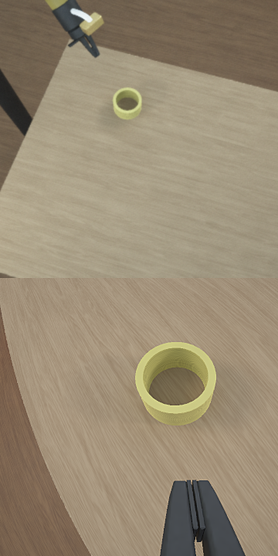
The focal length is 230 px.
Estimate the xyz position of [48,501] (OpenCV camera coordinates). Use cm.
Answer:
(-54.6, 50.9, 125.5)

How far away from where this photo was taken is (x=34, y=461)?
1.355 m

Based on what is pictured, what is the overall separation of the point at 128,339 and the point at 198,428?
0.578 feet

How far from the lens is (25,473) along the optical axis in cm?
134.0

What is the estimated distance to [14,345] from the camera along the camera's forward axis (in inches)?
15.77

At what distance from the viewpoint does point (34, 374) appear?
0.362 meters

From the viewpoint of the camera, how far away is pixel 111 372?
1.089 ft

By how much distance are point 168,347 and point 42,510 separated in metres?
1.331

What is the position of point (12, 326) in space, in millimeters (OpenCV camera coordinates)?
(-276, -196, 423)

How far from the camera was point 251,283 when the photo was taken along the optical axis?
0.343 m

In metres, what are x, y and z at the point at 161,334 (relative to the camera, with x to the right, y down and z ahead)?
(0.035, -0.128, 0.338)

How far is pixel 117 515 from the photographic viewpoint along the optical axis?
267 millimetres

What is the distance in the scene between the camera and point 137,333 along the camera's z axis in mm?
346

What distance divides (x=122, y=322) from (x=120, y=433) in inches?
7.41

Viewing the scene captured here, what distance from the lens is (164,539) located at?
7.6 cm
